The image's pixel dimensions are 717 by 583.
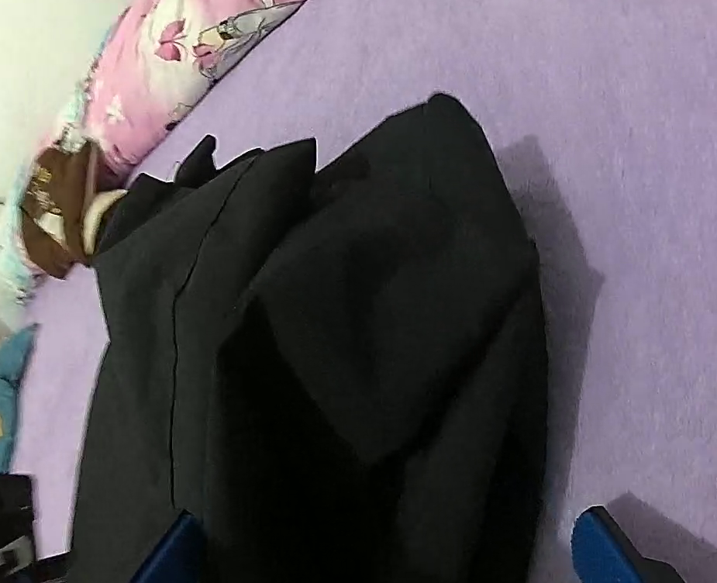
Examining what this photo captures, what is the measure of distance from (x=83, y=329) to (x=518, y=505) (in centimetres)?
75.3

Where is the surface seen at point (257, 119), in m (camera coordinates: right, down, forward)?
(-0.095, -0.166, 0.427)

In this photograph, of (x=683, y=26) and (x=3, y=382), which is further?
(x=3, y=382)

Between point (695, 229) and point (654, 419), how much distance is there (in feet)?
0.171

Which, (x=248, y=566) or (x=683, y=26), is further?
(x=683, y=26)

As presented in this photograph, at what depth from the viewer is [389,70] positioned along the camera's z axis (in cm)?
28.3

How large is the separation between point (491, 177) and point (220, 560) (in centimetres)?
13.3

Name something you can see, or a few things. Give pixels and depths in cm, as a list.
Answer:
- pink floral quilt (211, 22): 55.6 cm

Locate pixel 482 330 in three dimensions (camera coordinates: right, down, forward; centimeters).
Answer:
(3.1, 0.9, 11.8)

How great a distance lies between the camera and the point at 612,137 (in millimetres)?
136

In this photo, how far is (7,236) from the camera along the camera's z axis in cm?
121.8

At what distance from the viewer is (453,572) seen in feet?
0.313

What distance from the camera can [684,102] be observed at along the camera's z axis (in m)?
0.117

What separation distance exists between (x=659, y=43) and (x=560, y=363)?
0.410 ft

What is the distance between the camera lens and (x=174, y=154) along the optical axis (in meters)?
0.625

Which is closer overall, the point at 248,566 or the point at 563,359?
the point at 248,566

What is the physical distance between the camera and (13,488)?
32.2 cm

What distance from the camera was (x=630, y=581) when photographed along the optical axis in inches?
2.45
